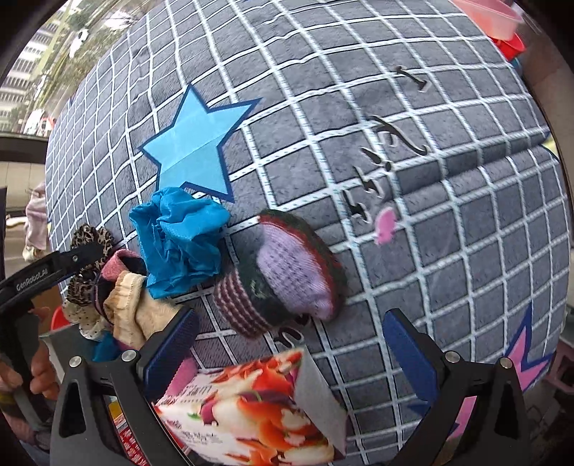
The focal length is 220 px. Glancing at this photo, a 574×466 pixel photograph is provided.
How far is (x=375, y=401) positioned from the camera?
0.153m

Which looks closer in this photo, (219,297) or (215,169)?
(219,297)

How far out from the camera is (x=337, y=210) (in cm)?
14.6

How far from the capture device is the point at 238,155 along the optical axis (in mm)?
157

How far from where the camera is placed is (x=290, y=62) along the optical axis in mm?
138

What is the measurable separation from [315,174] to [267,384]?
0.476 ft

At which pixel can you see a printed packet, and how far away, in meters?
(266, 412), 0.104 meters

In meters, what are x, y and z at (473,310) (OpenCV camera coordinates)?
(0.153, 0.054, 0.130)

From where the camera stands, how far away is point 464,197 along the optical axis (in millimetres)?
123

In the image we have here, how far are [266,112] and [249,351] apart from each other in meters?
0.197

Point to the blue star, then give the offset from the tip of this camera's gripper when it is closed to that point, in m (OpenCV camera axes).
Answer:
[194, 151], offset (-0.082, -0.117, 0.036)

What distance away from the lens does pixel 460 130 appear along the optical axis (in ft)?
0.379

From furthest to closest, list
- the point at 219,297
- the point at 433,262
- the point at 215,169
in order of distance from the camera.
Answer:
the point at 215,169
the point at 433,262
the point at 219,297

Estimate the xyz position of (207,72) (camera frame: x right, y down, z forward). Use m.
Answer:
(-0.078, -0.165, 0.154)

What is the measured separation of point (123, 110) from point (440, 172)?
341mm

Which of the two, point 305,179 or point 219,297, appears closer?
point 219,297

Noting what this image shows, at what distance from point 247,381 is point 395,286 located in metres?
0.126

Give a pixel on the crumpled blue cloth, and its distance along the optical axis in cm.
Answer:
[179,240], 11.7 cm

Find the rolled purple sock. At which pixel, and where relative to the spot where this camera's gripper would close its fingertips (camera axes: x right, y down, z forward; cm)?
(287, 276), offset (-0.2, -2.0, -1.6)

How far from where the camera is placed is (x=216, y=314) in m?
0.173

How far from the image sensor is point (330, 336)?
0.157m
